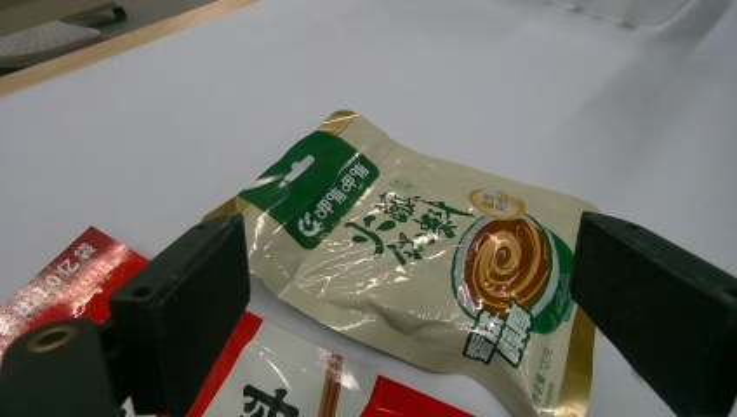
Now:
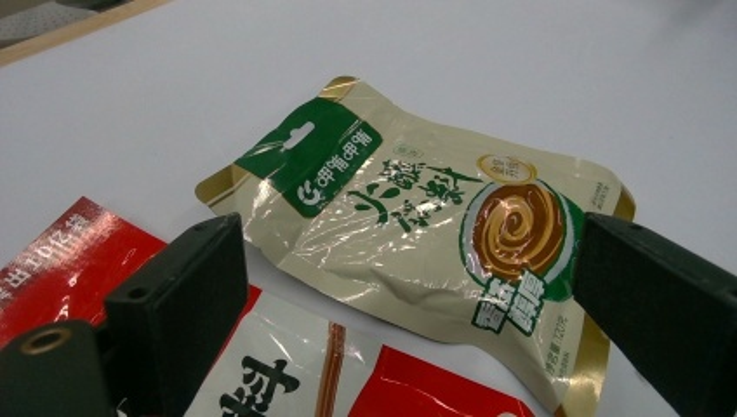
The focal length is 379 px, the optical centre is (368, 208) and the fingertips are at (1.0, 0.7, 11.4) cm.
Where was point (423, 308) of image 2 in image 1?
[416, 339]
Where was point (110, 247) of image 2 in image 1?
[117, 275]
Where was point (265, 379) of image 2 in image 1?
[265, 408]
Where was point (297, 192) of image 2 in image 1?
[297, 224]
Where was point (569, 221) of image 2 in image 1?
[555, 255]
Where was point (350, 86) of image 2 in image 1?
[348, 119]
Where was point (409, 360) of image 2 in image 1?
[403, 390]
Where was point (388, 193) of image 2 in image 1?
[384, 226]
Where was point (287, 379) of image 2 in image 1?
[287, 409]
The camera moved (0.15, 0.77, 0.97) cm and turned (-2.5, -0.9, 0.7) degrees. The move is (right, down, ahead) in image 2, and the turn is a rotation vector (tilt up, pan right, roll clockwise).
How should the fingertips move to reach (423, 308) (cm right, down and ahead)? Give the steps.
Match in image 1: (416, 339)
Lens distortion: small
Corrected for the turn = (416, 339) rotated by (2.5, 0.9, -0.7) degrees = (423, 320)
Parallax in y = 320 - 308 = 12 px
Pixels from centre = 320 - 208 = 112 px
Depth = (focal length · move down - pixels from centre · move ahead) / parallax = (379 · 0.77 - 112 · 0.97) / 12 = (291.83 - 108.64) / 12 = 183.19 / 12 = 15.3 cm
Right of the camera = (x - centre x) · depth / focal length = (423 - 368) · 15.3 / 379 = 2.2 cm
Down from the camera = (y - centre y) · depth / focal length = (308 - 208) · 15.3 / 379 = 4.0 cm
Offset = (right, down, depth) - fingertips = (2.2, 4.0, 15.3) - (1.0, 0.7, 11.4) = (1.2, 3.3, 3.9) cm
Would closing now pinch that exact spot? no
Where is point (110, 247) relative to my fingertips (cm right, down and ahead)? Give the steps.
Match in image 1: (117, 275)
Lens distortion: small
Corrected for the turn = (117, 275) rotated by (2.5, 0.9, -0.7) degrees = (128, 260)
Parallax in x = 128 - 110 = 18 px
Pixels from centre = 128 - 368 = -240 px
Depth = (focal length · move right - pixels from centre · move ahead) / parallax = (379 · 0.15 - (-240) · 0.97) / 18 = (56.85 - (-232.8)) / 18 = 289.65 / 18 = 16.1 cm
Right of the camera = (x - centre x) · depth / focal length = (110 - 368) · 16.1 / 379 = -11.0 cm
Down from the camera = (y - centre y) · depth / focal length = (247 - 208) · 16.1 / 379 = 1.7 cm
Offset = (right, down, depth) - fingertips = (-11.0, 1.7, 16.1) - (1.0, 0.7, 11.4) = (-12.0, 1.0, 4.7) cm
Would closing now pinch that exact spot? no
